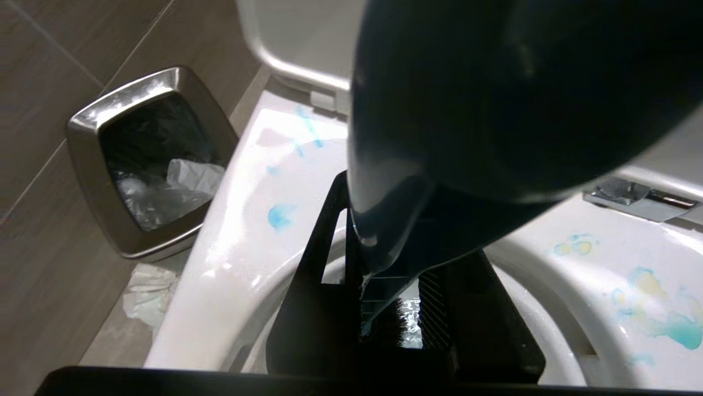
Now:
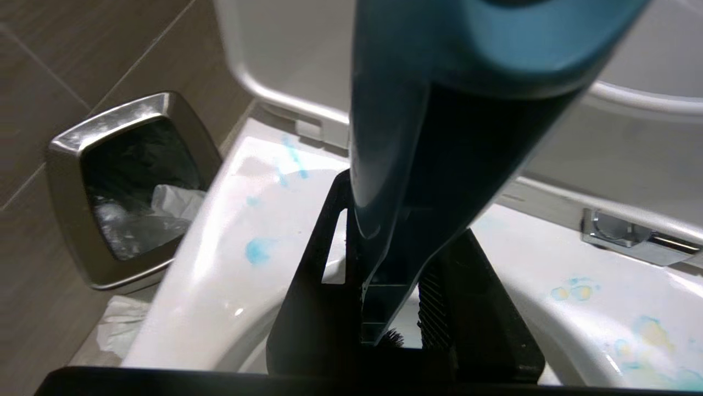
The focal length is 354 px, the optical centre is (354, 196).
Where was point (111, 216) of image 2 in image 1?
[132, 191]
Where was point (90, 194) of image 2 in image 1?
[111, 170]
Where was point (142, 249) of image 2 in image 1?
[164, 220]
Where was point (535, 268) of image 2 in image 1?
[539, 226]
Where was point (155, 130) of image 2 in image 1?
[167, 105]
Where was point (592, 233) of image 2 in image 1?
[593, 193]
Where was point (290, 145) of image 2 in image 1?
[305, 116]
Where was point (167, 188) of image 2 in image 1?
[181, 162]
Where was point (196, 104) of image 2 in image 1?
[203, 78]
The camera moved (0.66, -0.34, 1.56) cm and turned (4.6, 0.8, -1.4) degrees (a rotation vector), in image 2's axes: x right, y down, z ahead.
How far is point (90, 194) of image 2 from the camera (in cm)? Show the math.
In image 1: (111, 170)
Lens distortion: small
Without the rotation = (111, 170) rotated by (-4.6, -0.8, 1.4) degrees = (105, 192)
Parallax in x = 105 - 90 = 15 px
Pixels from centre = 105 - 354 = -249 px
Depth = (focal length * move right - pixels from centre * move ahead) / parallax = (354 * 0.66 - (-249) * 1.56) / 15 = (233.64 - (-388.44)) / 15 = 622.08 / 15 = 41.5 cm
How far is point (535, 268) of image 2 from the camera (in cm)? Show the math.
In image 1: (539, 226)
Lens distortion: small
Without the rotation = (539, 226) rotated by (-4.6, -0.8, 1.4) degrees = (534, 259)
Parallax in y = 259 - 268 = -9 px, too small to triangulate
Estimated depth ~ 23.7 cm
